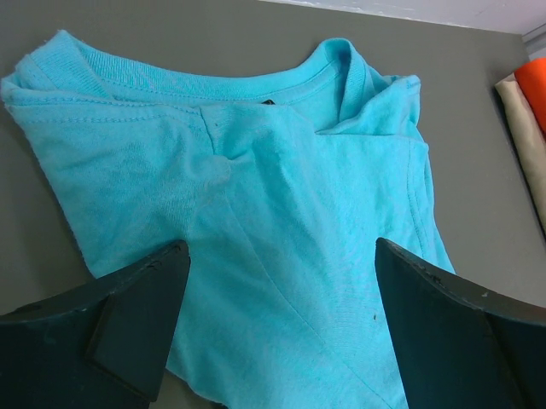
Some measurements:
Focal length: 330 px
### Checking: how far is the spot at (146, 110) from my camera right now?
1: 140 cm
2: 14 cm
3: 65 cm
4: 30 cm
2: 14 cm

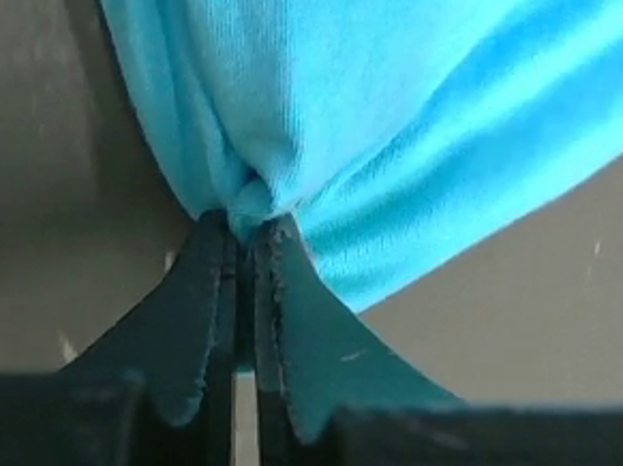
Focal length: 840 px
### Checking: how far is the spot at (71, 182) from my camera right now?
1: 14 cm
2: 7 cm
1: 14 cm

